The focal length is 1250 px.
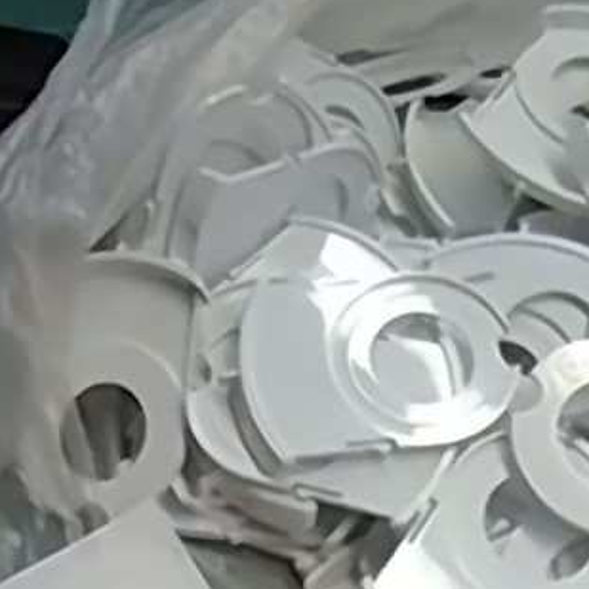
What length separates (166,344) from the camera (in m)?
0.378

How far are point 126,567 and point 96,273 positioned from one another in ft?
0.288

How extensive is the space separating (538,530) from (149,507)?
109 mm

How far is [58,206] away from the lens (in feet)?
1.214

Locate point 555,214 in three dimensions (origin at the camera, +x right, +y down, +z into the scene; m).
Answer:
(0.086, -0.026, 0.419)

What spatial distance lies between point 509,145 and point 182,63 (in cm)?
11.0

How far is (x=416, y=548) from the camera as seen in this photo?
1.090 ft

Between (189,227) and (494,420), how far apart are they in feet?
0.353

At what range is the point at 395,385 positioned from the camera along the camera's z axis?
14.11 inches

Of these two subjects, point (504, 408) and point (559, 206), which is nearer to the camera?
point (504, 408)

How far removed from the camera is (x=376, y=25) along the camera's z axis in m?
0.444

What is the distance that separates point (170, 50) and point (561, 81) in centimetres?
13.3

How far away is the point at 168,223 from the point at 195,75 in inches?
1.83

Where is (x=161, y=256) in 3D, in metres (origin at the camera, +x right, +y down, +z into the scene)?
(-0.041, -0.012, 0.382)

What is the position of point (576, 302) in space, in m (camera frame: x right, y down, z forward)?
(0.084, 0.002, 0.381)

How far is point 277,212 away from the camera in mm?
398

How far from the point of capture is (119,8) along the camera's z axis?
47.3cm

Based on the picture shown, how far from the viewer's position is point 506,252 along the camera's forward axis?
0.397 m

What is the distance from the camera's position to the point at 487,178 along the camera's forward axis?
45.1 cm
